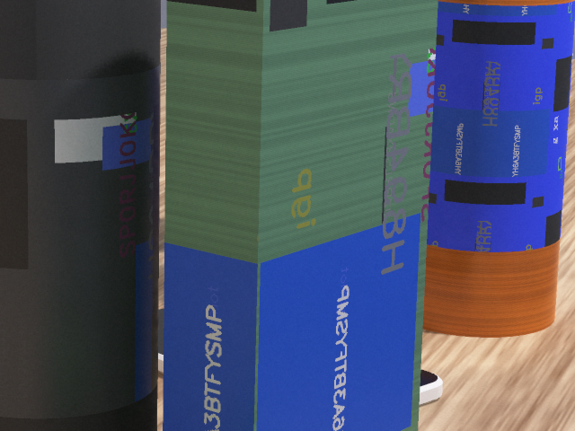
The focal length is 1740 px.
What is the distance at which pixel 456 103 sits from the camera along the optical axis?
76.4 cm

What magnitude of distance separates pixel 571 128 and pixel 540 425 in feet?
2.072

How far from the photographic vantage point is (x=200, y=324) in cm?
54.2

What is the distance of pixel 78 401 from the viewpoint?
560 millimetres

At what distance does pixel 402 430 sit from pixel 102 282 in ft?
0.407

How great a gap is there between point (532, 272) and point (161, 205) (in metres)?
0.297

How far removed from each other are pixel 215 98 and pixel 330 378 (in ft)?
0.342

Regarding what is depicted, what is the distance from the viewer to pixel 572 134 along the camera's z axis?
126.3 cm

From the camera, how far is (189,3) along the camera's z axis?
1.712 ft

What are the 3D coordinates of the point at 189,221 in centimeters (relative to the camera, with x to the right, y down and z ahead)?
(-3.0, 0.2, 53.7)

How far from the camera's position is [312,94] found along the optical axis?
1.742 feet

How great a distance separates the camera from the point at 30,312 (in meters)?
0.550

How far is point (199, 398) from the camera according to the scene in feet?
1.796

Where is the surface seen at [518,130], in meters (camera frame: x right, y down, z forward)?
(0.102, -0.037, 0.765)

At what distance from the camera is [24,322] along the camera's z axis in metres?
0.551

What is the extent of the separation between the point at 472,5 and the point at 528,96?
0.156ft

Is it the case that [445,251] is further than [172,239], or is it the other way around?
[445,251]

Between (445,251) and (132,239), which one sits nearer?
(132,239)

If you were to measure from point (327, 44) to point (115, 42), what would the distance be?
66 millimetres

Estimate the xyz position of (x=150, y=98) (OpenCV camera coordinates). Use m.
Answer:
(-0.044, -0.038, 0.559)
